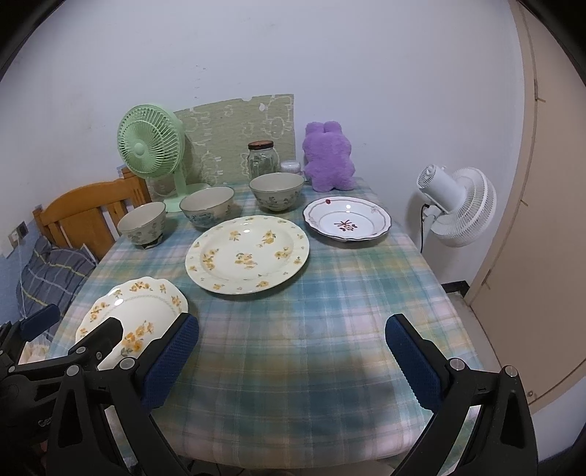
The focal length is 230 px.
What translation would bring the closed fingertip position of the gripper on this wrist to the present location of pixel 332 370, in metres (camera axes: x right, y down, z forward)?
(0.045, 0.097, 0.095)

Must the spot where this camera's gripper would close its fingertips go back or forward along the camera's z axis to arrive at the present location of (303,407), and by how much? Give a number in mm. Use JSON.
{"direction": "forward", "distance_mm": 62}

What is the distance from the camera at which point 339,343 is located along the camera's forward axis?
252 millimetres

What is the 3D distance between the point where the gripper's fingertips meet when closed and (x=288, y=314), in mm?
169

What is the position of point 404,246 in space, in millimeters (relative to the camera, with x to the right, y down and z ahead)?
(216, -8, 394)

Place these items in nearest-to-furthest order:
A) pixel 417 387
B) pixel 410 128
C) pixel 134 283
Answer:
1. pixel 417 387
2. pixel 134 283
3. pixel 410 128

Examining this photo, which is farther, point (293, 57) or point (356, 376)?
point (293, 57)

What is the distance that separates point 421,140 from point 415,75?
0.790 feet

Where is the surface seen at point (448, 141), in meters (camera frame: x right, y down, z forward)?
(0.587, -0.407, 0.617)

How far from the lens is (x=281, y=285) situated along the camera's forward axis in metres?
0.335

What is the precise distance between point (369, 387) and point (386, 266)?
208mm

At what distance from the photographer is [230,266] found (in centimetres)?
36.6

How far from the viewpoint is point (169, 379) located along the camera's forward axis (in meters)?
0.070

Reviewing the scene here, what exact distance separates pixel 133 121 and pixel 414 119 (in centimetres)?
83.4

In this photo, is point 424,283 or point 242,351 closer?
point 242,351

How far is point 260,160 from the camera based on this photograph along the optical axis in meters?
0.560

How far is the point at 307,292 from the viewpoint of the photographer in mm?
322

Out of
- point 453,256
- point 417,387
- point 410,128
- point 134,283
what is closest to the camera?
point 417,387

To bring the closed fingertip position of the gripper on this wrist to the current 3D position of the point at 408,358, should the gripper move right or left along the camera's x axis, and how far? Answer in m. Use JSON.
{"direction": "right", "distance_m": 0.049}

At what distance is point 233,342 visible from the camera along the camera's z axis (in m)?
0.259

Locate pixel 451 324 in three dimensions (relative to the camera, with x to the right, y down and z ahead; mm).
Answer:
(225, 103, 247)

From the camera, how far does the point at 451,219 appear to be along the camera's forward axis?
1.879 ft

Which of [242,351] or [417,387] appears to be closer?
[417,387]

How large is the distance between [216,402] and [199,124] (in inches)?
28.35

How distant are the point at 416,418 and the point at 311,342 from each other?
0.521 ft

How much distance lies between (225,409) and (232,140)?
69.0 cm

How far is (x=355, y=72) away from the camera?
502mm
